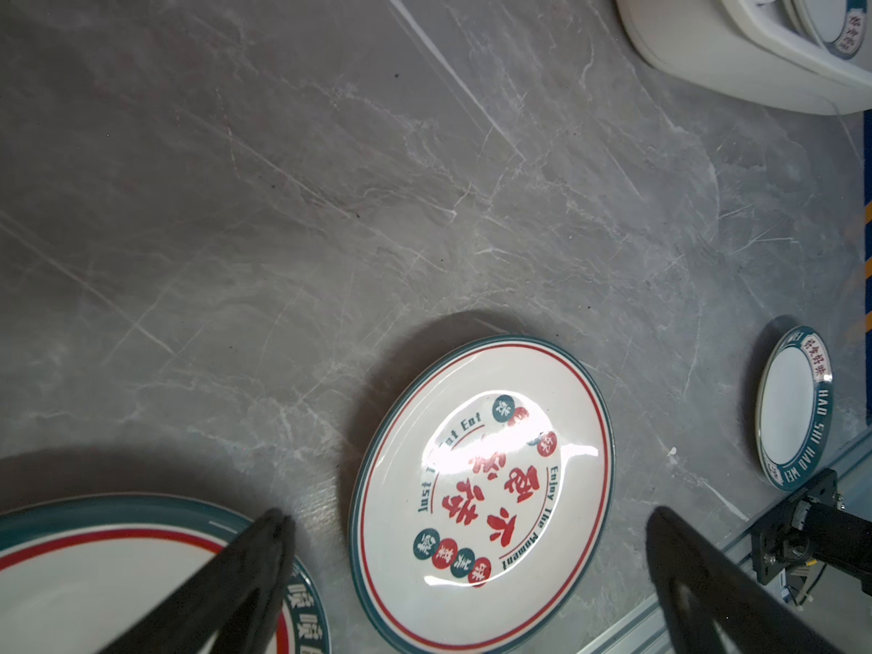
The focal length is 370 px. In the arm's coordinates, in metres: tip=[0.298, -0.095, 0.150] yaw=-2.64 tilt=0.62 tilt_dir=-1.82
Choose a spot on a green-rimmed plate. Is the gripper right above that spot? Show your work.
Green-rimmed plate: at (66, 568)
Going straight down, the gripper lands at: (362, 407)
Offset right in the image ≈ -0.124 m
Offset up in the image ≈ -0.048 m
Image right, in the arm's axes = (cos(yaw), sin(yaw)) = (cos(-2.64), sin(-2.64)) = (-0.877, -0.481)
Image up, in the arm's axes = (-sin(yaw), cos(yaw)) = (0.481, -0.877)
Move = offset right × image right + offset up × image up = -0.124 × (-0.877, -0.481) + (-0.048) × (0.481, -0.877) = (0.086, 0.102) m
Target = tip + move = (0.298, -0.095) + (0.086, 0.102) = (0.384, 0.007) m
Length of the move = √(0.086² + 0.102²) = 0.133 m
Lined up (within 0.02 m)? 0.133 ≥ 0.02, so no
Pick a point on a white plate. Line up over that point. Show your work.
White plate: at (484, 489)
Going straight down, the gripper lands at: (362, 407)
Offset right in the image ≈ 0.082 m
Offset up in the image ≈ -0.062 m
Image right, in the arm's axes = (cos(yaw), sin(yaw)) = (cos(-2.64), sin(-2.64)) = (-0.877, -0.481)
Image up, in the arm's axes = (-sin(yaw), cos(yaw)) = (0.481, -0.877)
Move = offset right × image right + offset up × image up = 0.082 × (-0.877, -0.481) + (-0.062) × (0.481, -0.877) = (-0.102, 0.015) m
Target = tip + move = (0.298, -0.095) + (-0.102, 0.015) = (0.196, -0.080) m
Length of the move = √((-0.102)² + 0.015²) = 0.103 m
Lined up to begin with (within 0.02 m)? 0.103 ≥ 0.02, so no
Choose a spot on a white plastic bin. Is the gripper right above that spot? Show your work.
White plastic bin: at (724, 44)
Going straight down, the gripper lands at: (362, 407)
Offset right in the image ≈ 0.242 m
Offset up in the image ≈ 0.230 m
Image right, in the arm's axes = (cos(yaw), sin(yaw)) = (cos(-2.64), sin(-2.64)) = (-0.877, -0.481)
Image up, in the arm's axes = (-sin(yaw), cos(yaw)) = (0.481, -0.877)
Move = offset right × image right + offset up × image up = 0.242 × (-0.877, -0.481) + 0.230 × (0.481, -0.877) = (-0.102, -0.318) m
Target = tip + move = (0.298, -0.095) + (-0.102, -0.318) = (0.196, -0.413) m
Length of the move = √((-0.102)² + (-0.318)²) = 0.334 m
Lined up (within 0.02 m)? 0.334 ≥ 0.02, so no
